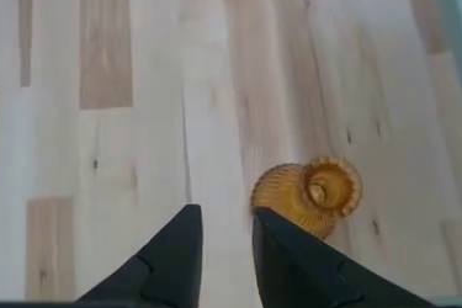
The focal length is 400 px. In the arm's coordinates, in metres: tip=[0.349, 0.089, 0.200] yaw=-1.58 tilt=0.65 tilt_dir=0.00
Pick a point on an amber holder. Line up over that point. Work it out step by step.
Amber holder: at (307, 193)
Spot straight below the gripper: (206, 254)
Error right in the picture ≈ 0.059 m
Error up in the picture ≈ 0.032 m
Picture right, in the arm's axes = (cos(yaw), sin(yaw)) = (cos(-1.58), sin(-1.58)) = (-0.009, -1.000)
Picture up, in the arm's axes = (-sin(yaw), cos(yaw)) = (1.000, -0.009)
Move = error right × picture right + error up × picture up = 0.059 × (-0.009, -1.000) + 0.032 × (1.000, -0.009) = (0.031, -0.059) m
New position = tip + move = (0.349, 0.089) + (0.031, -0.059) = (0.380, 0.030) m
Distance to move = √(0.031² + (-0.059)²) = 0.067 m
Lined up before the move (within 0.02 m)? 0.067 ≥ 0.02, so no
